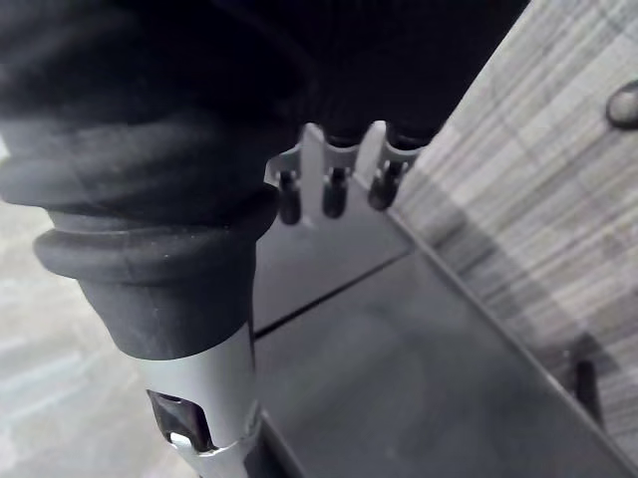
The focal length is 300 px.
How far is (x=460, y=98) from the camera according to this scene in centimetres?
7.9

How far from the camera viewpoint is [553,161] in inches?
19.30

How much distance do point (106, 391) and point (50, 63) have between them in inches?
14.79

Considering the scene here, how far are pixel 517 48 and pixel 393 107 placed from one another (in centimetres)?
58.9

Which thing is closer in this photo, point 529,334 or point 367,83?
point 367,83

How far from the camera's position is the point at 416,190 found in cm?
64.9

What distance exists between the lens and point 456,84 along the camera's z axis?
0.232ft

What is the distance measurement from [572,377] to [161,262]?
719 mm

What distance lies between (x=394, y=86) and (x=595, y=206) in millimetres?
593

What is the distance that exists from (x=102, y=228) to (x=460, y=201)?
64.7 centimetres

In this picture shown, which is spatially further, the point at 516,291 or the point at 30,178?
the point at 516,291

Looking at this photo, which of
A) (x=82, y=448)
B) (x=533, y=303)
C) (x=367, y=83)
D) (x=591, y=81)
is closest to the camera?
(x=367, y=83)

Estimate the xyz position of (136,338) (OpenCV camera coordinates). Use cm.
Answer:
(-3.5, 1.8, 6.0)

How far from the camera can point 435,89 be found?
0.07 m

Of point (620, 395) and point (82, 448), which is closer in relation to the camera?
point (82, 448)

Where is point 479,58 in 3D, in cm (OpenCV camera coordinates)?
(3.6, -4.2, 6.5)

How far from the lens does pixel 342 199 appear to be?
18.8 cm

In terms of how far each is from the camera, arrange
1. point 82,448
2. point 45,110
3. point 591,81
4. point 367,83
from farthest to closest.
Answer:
point 591,81 > point 82,448 > point 367,83 > point 45,110

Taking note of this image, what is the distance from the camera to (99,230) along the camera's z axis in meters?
0.05

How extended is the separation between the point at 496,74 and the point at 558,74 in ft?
0.29

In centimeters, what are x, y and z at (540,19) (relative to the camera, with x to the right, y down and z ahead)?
(35.2, -35.5, 45.1)

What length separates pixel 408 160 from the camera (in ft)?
0.45

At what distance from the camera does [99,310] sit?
5.9 centimetres
